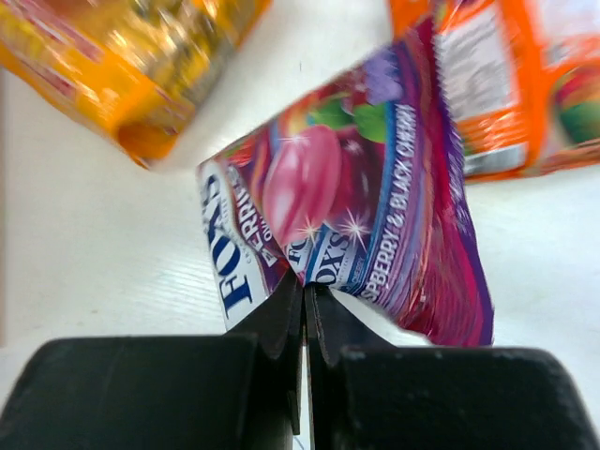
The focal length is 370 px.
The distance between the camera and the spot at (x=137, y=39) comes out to 18.6 centimetres.
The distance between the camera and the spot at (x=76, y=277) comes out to 26.6 centimetres.
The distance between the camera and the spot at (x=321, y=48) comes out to 23.6 centimetres.
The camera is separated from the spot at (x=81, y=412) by 3.0 centimetres.
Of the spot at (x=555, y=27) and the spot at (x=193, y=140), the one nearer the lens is the spot at (x=555, y=27).
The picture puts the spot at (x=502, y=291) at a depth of 23.5 centimetres.
